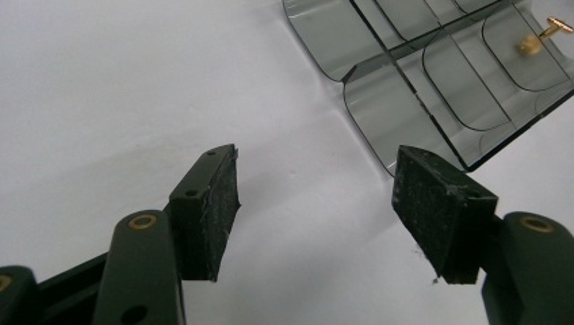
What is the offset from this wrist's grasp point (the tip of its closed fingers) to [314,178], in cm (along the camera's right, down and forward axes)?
(0.3, 0.5, 2.7)

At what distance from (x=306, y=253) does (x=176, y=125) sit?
8.1 centimetres

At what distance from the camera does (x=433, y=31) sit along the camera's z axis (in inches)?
5.90

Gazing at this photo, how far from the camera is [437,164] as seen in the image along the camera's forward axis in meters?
0.085

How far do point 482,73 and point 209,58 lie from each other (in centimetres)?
16.5

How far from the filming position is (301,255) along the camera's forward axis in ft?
0.420

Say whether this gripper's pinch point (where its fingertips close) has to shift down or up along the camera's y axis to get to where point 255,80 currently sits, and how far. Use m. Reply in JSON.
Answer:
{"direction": "up", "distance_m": 0.043}

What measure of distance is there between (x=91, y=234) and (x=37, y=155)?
4.0cm

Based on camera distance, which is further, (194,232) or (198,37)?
(198,37)

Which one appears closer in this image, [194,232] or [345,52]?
[194,232]

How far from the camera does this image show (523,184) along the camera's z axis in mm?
170

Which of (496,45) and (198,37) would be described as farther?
(496,45)

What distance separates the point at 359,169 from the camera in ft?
0.476

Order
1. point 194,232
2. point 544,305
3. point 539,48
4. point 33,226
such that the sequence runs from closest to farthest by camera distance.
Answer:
point 544,305 < point 194,232 < point 33,226 < point 539,48

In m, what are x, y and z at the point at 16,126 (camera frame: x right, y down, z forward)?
(-0.109, -0.015, 0.118)

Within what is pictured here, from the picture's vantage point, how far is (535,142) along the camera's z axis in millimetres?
181

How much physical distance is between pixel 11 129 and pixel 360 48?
167mm

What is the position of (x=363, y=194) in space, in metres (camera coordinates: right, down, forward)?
(0.037, 0.015, 0.142)

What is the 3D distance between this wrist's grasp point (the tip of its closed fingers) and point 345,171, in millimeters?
37

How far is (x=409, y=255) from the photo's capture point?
0.140 meters

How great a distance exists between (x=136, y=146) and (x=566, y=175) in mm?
244

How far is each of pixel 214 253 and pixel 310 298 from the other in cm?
6.5

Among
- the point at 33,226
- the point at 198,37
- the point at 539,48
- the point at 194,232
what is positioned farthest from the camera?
the point at 539,48

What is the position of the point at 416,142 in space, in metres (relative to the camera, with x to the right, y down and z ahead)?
(0.069, -0.011, 0.156)

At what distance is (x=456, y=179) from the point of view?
0.250 ft

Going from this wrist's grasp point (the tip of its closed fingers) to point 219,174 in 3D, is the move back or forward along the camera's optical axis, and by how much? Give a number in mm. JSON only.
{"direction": "back", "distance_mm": 28}

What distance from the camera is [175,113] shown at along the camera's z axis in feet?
0.439
